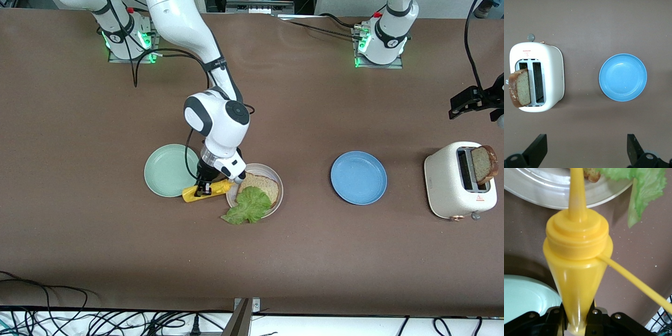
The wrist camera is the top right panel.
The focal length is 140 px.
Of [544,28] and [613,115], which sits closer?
[544,28]

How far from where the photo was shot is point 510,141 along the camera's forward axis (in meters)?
0.647

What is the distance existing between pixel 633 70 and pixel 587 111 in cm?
26.8

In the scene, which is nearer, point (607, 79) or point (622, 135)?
point (607, 79)

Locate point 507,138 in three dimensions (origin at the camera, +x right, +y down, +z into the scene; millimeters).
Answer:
(-374, 255, 646)

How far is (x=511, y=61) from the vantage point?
42.5 cm

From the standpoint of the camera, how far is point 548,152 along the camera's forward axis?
0.646 meters

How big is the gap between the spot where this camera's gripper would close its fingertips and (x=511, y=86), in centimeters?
28.9

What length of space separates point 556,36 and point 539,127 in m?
0.410

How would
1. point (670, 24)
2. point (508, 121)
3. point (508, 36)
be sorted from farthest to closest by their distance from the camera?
point (508, 121) > point (508, 36) > point (670, 24)

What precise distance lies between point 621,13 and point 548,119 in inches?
21.56

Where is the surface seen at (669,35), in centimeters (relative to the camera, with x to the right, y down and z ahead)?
(33.5, -20.1, 53.7)

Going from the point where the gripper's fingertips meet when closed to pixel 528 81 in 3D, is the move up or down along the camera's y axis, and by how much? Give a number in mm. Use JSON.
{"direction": "up", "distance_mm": 71}

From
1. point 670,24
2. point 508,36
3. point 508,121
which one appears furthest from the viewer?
point 508,121

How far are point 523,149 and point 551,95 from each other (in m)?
0.394

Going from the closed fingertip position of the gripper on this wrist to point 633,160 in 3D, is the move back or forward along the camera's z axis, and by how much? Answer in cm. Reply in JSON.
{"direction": "back", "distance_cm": 4.5}

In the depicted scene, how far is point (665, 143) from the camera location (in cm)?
60.8

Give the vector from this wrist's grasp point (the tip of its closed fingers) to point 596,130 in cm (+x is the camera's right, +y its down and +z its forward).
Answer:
(4.2, 14.8, 45.2)

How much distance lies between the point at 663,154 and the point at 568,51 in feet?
2.114

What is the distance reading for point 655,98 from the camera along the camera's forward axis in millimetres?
580

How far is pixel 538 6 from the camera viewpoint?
548mm

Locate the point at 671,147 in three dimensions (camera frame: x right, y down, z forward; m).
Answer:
(0.397, 0.301, 0.610)

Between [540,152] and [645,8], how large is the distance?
0.605 m

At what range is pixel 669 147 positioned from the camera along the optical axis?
61.1 cm

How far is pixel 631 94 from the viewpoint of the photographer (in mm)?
570

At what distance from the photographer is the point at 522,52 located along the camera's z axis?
416mm
